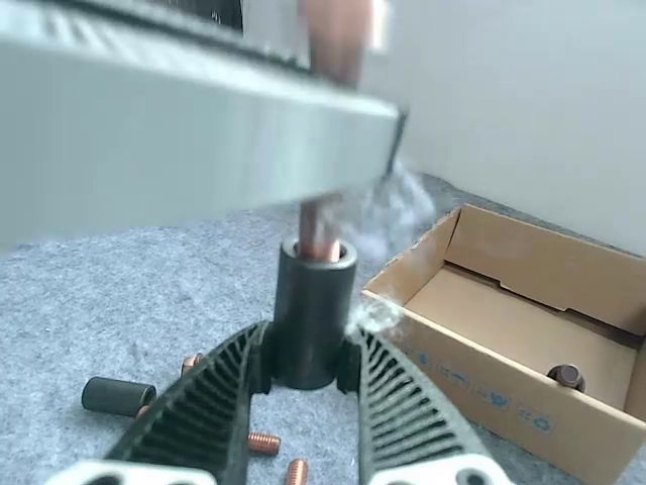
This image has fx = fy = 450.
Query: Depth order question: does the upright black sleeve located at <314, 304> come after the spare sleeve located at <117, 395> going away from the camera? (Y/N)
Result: N
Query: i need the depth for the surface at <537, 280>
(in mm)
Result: Estimated at 343mm.
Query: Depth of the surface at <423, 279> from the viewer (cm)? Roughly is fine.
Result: It's 35cm away.
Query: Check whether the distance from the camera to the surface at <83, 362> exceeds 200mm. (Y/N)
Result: Y
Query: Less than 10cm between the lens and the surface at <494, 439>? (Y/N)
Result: N
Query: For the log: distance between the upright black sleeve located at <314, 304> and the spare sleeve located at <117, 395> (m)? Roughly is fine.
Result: About 0.19m.
